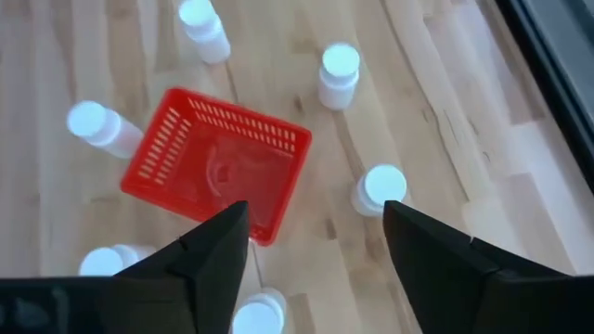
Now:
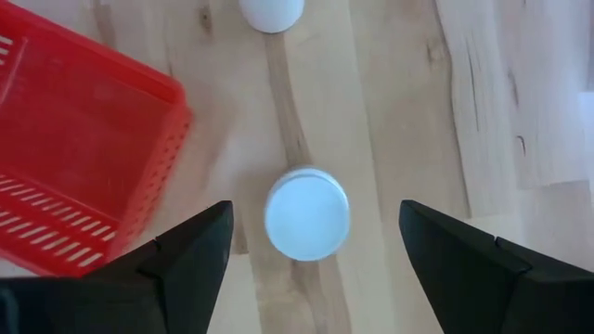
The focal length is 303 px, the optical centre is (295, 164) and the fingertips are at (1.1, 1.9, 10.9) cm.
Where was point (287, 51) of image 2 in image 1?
[346, 119]
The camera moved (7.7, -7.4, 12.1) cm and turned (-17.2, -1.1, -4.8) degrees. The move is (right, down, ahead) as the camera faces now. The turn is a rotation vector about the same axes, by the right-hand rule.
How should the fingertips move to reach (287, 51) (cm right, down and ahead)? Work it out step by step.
In image 1: (346, 119)
Lens distortion: small
Corrected for the turn = (346, 119) rotated by (17.2, 1.1, 4.8) degrees = (365, 24)
Disparity in x = 365 − 287 = 78 px
Pixels from centre = 365 − 295 = 70 px
Depth = (focal length × move right − pixels from centre × move ahead) ÷ disparity = (303 × 7.7 − 70 × 12.1) ÷ 78 = (2333.1 − 847) ÷ 78 = 1486.1 ÷ 78 = 19.1 cm
Right of the camera = (x − centre x) × depth ÷ focal length = (287 − 295) × 19.1 ÷ 303 = -0.5 cm
Down from the camera = (y − centre y) × depth ÷ focal length = (51 − 164) × 19.1 ÷ 303 = -7.1 cm
Offset = (right, down, depth) − fingertips = (-0.5, -7.1, 19.1) − (1.1, 1.9, 10.9) = (-1.6, -9.0, 8.2) cm
Between the fingers? no
